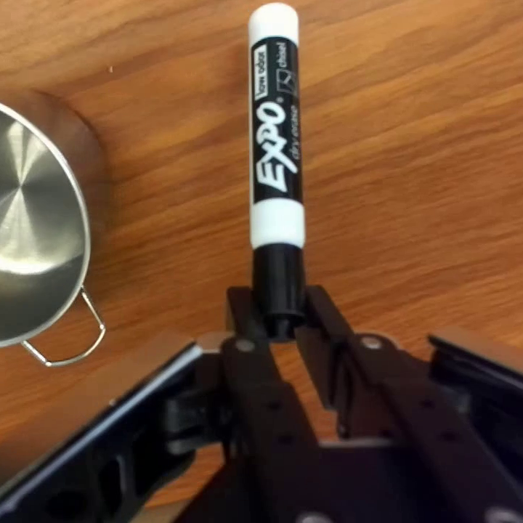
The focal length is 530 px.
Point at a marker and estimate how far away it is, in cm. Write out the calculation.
Pixel: (276, 202)
Edges: (250, 172), (300, 171)
Span in the image = sqrt((300 - 250)^2 + (172 - 171)^2) = 50 px
True span ≈ 1.6 cm
Distance = focal length * true span / span in the image = 530 * 1.6 / 50 = 17.0 cm
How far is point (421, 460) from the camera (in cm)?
8.3
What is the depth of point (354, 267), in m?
0.270
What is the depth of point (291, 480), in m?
0.076
